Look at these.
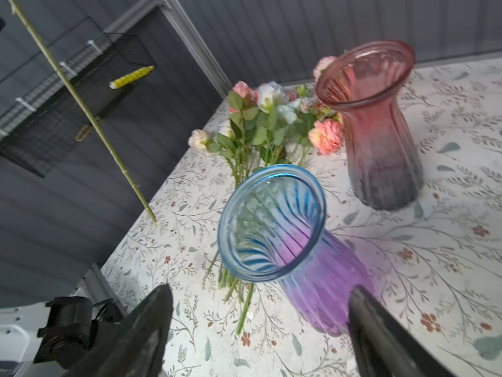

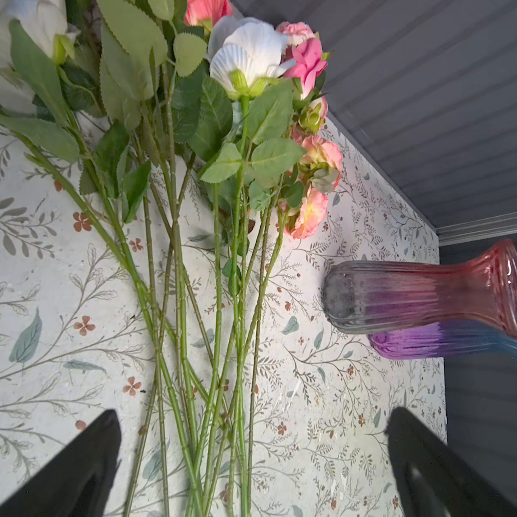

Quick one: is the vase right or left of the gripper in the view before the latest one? right
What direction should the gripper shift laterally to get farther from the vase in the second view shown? left
